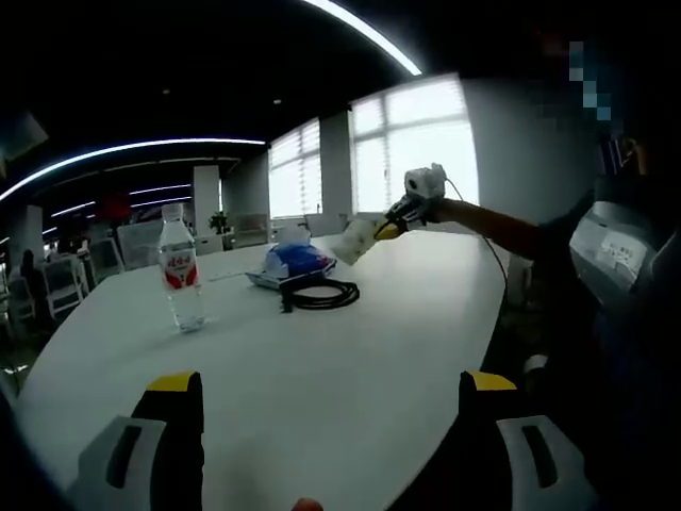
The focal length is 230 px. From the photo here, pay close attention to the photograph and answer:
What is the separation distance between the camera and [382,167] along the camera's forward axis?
108.61 inches

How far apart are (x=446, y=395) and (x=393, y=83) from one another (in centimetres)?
339.6

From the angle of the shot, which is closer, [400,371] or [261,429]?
[261,429]

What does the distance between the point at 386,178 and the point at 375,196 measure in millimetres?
324

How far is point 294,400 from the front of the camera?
158 mm

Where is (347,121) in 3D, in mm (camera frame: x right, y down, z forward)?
(142, -2269, 2965)

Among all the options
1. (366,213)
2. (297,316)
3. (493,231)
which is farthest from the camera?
(366,213)

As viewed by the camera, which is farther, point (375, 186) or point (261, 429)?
point (375, 186)

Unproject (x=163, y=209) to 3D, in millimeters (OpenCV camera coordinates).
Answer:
(-236, -79, 228)

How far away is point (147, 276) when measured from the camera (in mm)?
587

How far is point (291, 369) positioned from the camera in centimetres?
19.9

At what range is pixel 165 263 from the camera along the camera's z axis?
23.0cm

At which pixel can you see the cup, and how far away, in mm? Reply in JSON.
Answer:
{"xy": [356, 240], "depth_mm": 449}

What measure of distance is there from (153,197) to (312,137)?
4396 mm

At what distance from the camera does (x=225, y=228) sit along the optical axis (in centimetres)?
337.7

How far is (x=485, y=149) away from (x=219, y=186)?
258.07 inches

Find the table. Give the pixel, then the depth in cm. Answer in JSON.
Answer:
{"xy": [351, 362], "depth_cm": 21.1}

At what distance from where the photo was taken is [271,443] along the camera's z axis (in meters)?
0.113

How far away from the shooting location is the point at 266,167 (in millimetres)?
4723

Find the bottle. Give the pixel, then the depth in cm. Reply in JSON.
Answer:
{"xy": [180, 272], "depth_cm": 24.3}
